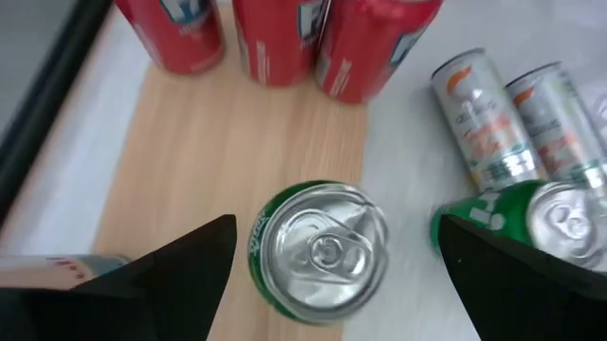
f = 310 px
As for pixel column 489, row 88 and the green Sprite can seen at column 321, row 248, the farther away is pixel column 489, row 88.
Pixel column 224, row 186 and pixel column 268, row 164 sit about 0.040m from each other.
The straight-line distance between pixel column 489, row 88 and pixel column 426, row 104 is 0.066m.
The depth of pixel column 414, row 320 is 0.282m.
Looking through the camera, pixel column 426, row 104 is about 0.338m away.
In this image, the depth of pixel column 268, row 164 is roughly 0.253m.
